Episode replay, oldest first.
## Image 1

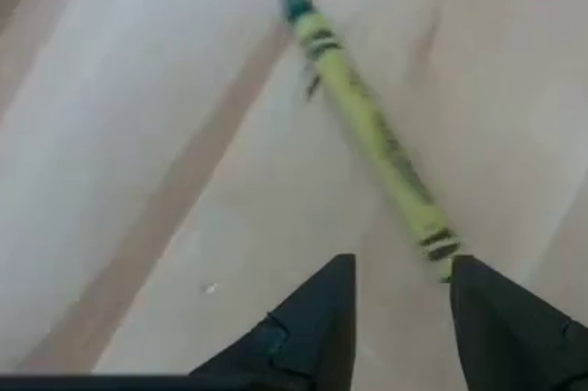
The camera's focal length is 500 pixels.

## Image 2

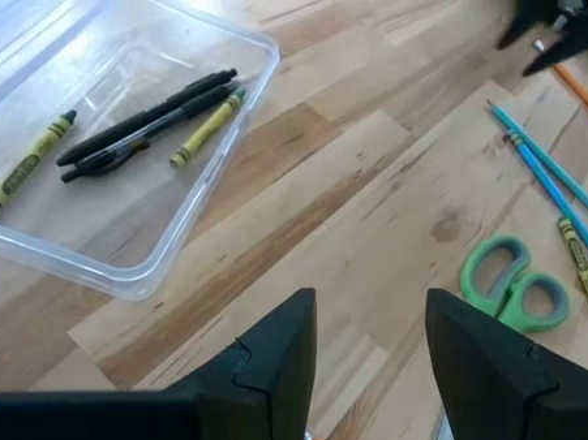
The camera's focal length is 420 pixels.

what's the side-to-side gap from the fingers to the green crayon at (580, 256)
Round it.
Relative to the jaws, the side-to-side position of the green crayon at (580, 256) is 18 cm right.
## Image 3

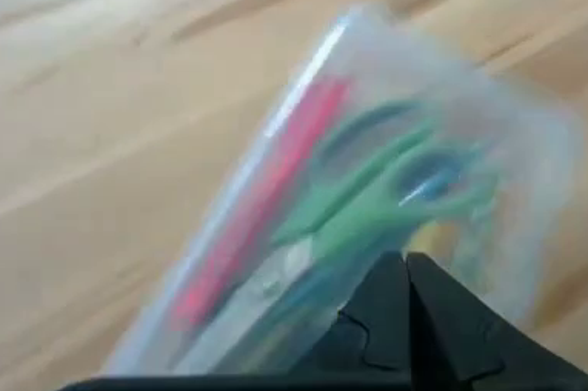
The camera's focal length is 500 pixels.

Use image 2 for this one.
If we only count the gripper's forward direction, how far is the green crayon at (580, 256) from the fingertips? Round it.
The fingertips would draw level with the green crayon at (580, 256) after a forward move of 21 cm.
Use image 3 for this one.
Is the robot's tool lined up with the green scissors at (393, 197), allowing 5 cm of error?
Yes
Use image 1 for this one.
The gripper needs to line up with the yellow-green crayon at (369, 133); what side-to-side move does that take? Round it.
The arm's lateral step to align the jaws with the yellow-green crayon at (369, 133) is 1 cm left.
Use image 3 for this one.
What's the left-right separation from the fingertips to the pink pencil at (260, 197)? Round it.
Measured sideways from the fingers, the position of the pink pencil at (260, 197) is 6 cm left.
